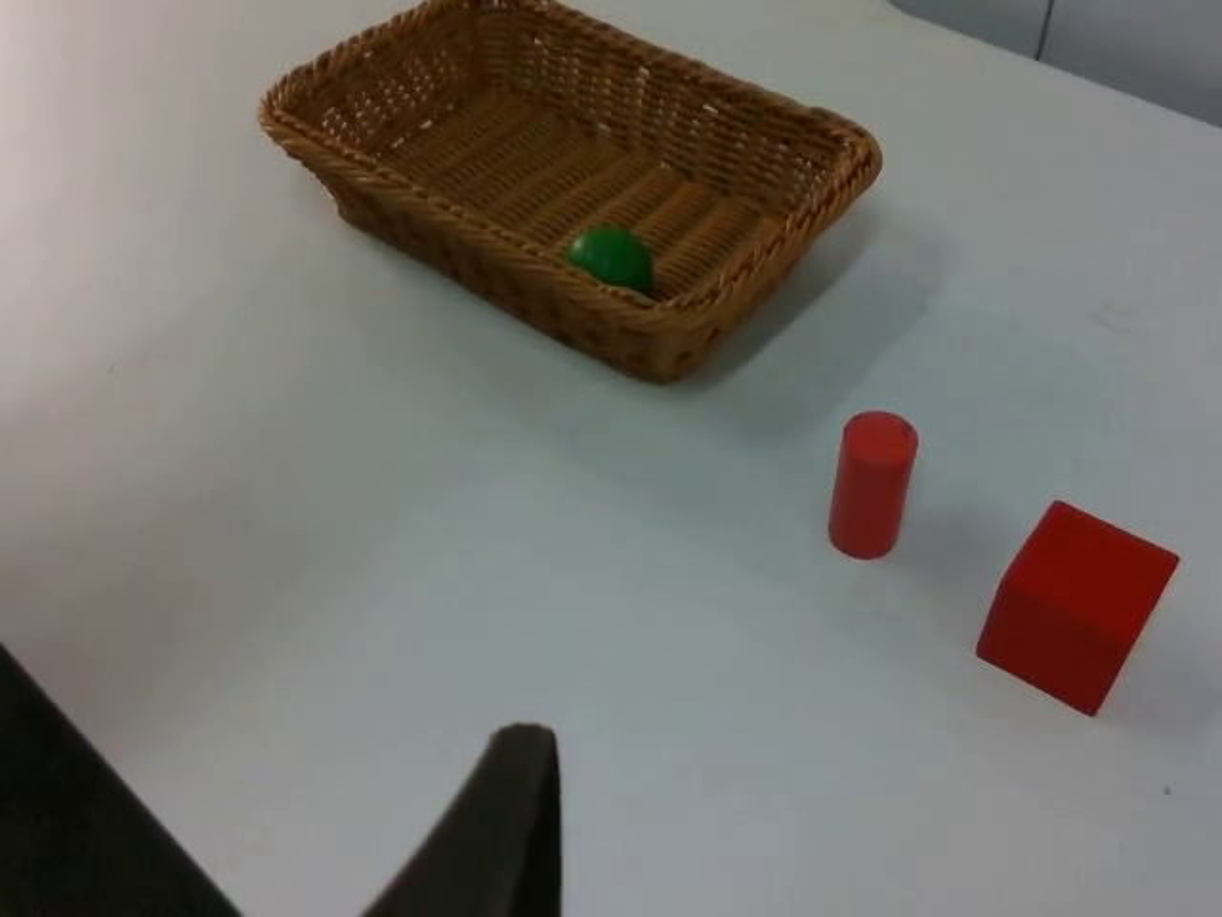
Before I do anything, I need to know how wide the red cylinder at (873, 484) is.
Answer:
My estimate is 2.7 centimeters.
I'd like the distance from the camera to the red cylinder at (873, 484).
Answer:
It's 45.1 centimeters away.
